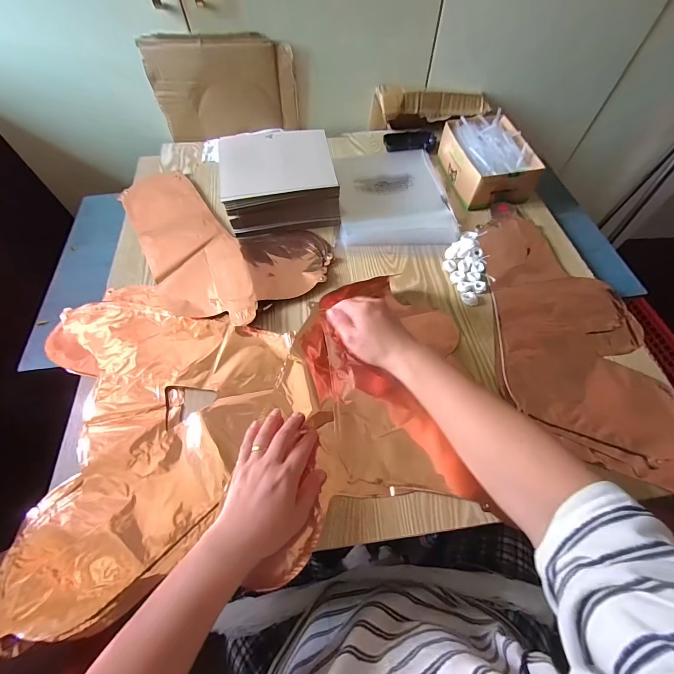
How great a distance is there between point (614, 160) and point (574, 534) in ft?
4.10

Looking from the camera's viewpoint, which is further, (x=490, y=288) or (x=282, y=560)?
(x=490, y=288)

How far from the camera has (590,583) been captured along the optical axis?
0.700ft

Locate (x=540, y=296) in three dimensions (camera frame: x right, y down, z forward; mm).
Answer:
(318, -64, 507)

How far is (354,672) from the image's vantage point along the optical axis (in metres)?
0.29

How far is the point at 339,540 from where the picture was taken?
35.2 centimetres

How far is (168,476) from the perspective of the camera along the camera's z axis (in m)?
0.38

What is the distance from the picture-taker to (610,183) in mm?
1056

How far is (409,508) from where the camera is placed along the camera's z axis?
0.37 meters

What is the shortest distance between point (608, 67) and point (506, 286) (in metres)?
0.71

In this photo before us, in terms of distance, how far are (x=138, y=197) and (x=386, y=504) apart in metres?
0.69

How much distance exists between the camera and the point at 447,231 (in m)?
0.58

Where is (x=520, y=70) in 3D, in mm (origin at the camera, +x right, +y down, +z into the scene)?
(434, -630, 764)

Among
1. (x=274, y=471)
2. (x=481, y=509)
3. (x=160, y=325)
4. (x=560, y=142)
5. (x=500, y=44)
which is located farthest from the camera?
(x=560, y=142)

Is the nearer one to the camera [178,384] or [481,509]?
[481,509]

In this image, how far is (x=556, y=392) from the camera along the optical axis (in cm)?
43.6

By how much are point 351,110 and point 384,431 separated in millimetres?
709

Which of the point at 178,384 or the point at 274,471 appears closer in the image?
the point at 274,471

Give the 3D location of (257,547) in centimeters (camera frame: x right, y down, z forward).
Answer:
(-7.5, 19.9, 30.6)

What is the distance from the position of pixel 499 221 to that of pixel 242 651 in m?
0.79

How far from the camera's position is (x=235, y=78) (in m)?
0.66

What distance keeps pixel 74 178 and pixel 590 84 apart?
1363 millimetres

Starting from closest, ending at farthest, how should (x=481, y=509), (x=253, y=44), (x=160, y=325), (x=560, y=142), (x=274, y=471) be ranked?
(x=274, y=471) < (x=481, y=509) < (x=160, y=325) < (x=253, y=44) < (x=560, y=142)
